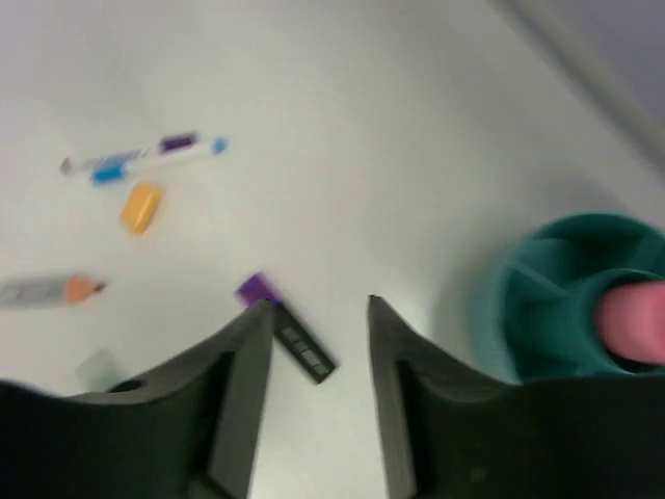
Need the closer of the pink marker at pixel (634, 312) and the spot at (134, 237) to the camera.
The pink marker at pixel (634, 312).
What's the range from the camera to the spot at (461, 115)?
39.0 cm.
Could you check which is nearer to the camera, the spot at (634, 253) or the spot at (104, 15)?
The spot at (634, 253).
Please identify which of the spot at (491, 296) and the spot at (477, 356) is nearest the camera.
The spot at (491, 296).
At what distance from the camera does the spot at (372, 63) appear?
40.1 cm.
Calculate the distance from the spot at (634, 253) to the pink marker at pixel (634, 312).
8.5 cm.
